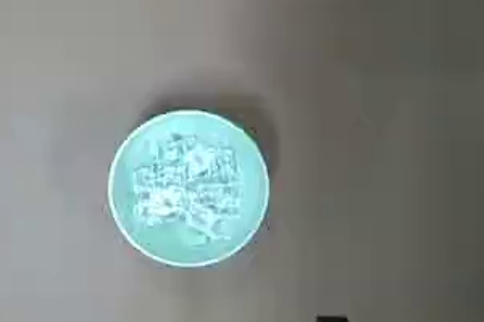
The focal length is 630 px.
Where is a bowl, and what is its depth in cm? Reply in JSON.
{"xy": [187, 185], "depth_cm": 56.4}
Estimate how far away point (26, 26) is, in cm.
57.0
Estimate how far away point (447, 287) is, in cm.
58.8
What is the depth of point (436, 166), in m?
0.577
